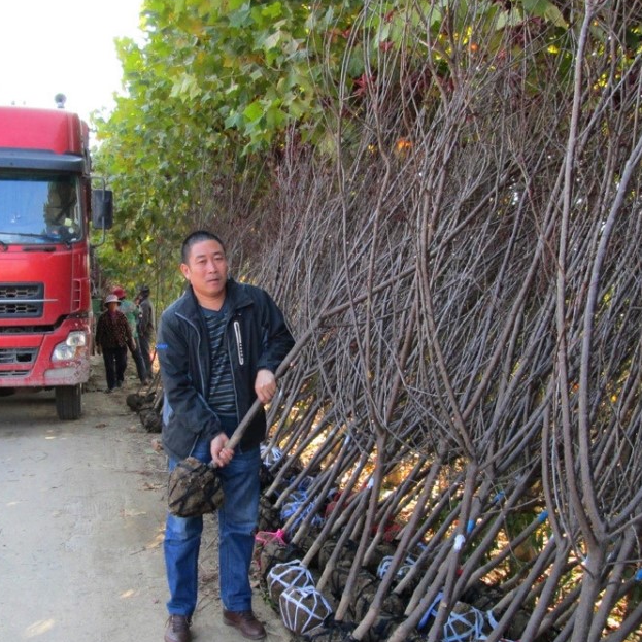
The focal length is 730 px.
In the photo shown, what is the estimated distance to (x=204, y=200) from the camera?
29.2 feet

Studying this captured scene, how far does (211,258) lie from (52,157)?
561 centimetres

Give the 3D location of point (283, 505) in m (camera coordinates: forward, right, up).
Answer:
(4.91, -0.25, -1.24)

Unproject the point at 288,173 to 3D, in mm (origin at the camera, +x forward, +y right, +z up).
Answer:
(6248, -277, 1242)

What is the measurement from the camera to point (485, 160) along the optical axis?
3244mm

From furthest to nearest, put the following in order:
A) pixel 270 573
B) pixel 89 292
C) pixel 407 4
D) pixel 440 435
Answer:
1. pixel 89 292
2. pixel 270 573
3. pixel 440 435
4. pixel 407 4

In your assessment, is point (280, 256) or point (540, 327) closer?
point (540, 327)

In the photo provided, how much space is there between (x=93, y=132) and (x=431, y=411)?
34.7 ft

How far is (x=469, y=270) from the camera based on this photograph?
3299 mm

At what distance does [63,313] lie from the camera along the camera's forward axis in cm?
828

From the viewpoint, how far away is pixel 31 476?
635 cm

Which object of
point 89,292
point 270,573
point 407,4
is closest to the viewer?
point 407,4

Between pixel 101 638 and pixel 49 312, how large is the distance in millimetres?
5274

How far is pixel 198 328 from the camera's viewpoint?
11.0 feet

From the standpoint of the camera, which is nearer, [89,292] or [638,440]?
[638,440]

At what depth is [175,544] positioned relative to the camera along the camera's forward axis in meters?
3.37

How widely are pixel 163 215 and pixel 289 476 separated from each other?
6.29 metres

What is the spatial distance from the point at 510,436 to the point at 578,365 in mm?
489

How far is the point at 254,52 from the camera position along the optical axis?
5121mm

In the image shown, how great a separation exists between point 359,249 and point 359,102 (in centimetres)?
118

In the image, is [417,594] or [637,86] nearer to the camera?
[637,86]

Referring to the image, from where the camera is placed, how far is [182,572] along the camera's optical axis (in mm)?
3400

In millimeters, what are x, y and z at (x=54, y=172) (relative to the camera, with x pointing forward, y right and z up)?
(8184, -2923, 1623)
